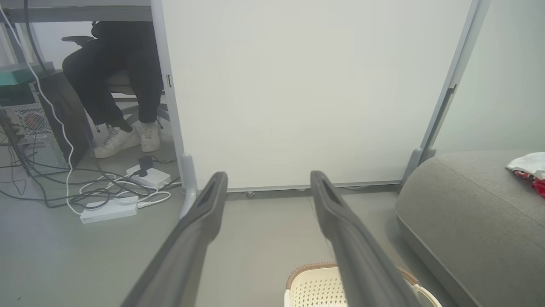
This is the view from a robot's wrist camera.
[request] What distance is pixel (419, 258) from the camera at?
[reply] Roughly 25.6 in from the viewpoint.
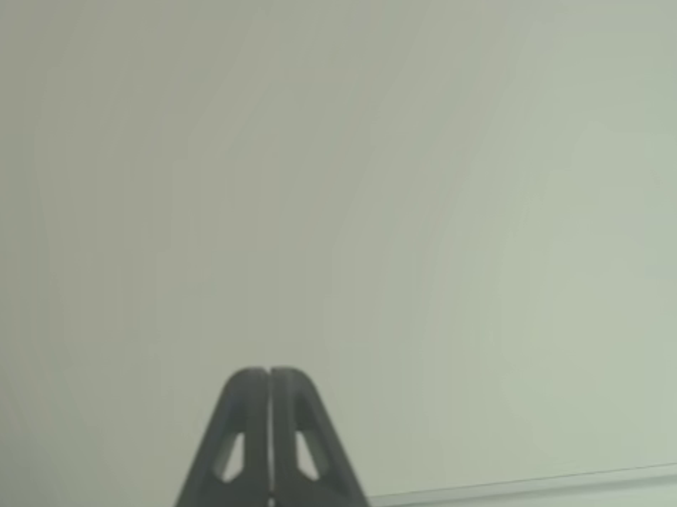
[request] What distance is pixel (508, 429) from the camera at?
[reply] Roughly 37.1 in from the viewpoint.
